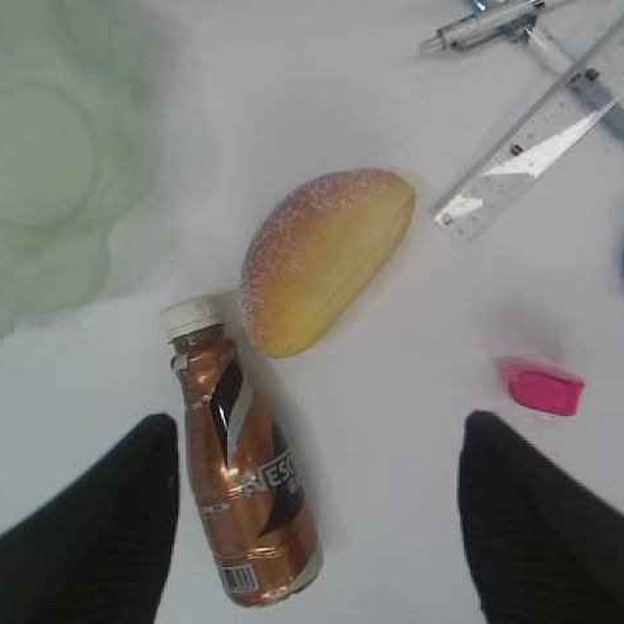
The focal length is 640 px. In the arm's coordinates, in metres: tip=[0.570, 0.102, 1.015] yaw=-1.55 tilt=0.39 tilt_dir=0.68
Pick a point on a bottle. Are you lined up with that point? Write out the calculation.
Bottle: pixel (247, 482)
Going straight down, the gripper lands at: (420, 321)
Error right in the image ≈ -0.082 m
Error up in the image ≈ -0.080 m
Image right, in the arm's axes = (cos(yaw), sin(yaw)) = (cos(-1.55), sin(-1.55)) = (0.021, -1.000)
Image up, in the arm's axes = (-sin(yaw), cos(yaw)) = (1.000, 0.021)
Move = error right · image right + error up · image up = -0.082 · (0.021, -1.000) + (-0.080) · (1.000, 0.021) = (-0.082, 0.080) m
Target = tip + move = (0.570, 0.102) + (-0.082, 0.080) = (0.488, 0.182) m
Distance to move = √((-0.082)² + 0.080²) = 0.115 m
Lined up (within 0.02 m)? 0.115 ≥ 0.02, so no
